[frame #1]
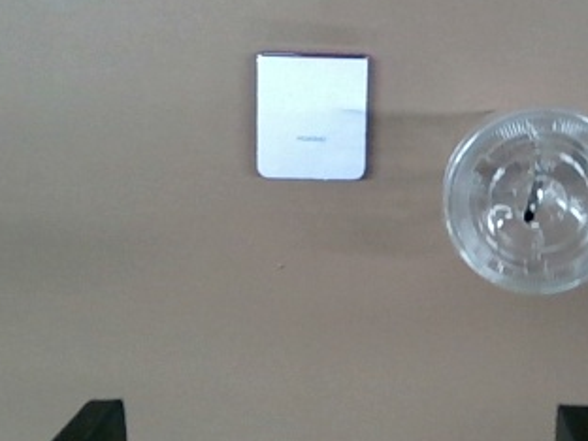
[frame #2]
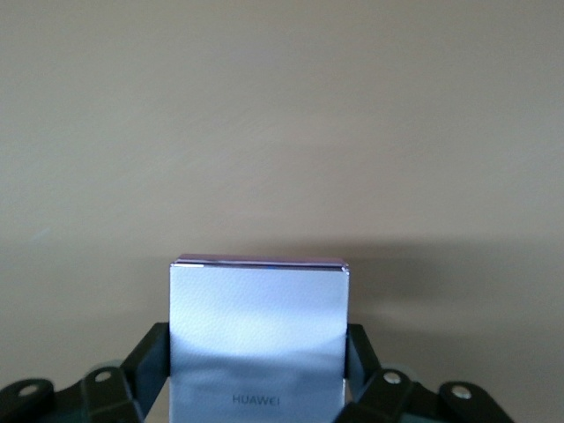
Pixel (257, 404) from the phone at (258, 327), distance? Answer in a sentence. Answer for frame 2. The phone at (258, 327) lies at a distance from pixel (257, 404) of about 3.1 centimetres.
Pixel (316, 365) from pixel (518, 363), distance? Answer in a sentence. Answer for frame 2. The distance from pixel (316, 365) to pixel (518, 363) is 12.1 centimetres.
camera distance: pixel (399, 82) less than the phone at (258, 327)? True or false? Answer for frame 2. False
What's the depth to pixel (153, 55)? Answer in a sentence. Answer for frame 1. Measured from the camera, pixel (153, 55) is 51.8 centimetres away.
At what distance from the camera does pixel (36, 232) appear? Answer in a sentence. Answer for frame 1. Pixel (36, 232) sits 56.6 centimetres from the camera.
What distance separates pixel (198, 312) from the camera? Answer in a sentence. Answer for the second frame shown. The distance from the camera to pixel (198, 312) comes out to 13.7 centimetres.
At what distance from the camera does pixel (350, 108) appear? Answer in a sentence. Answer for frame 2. Pixel (350, 108) lies at roughly 18.3 centimetres from the camera.
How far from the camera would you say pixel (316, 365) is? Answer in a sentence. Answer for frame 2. From the lens, pixel (316, 365) is about 13.7 centimetres away.
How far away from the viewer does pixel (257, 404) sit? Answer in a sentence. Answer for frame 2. The camera is separated from pixel (257, 404) by 13.6 centimetres.
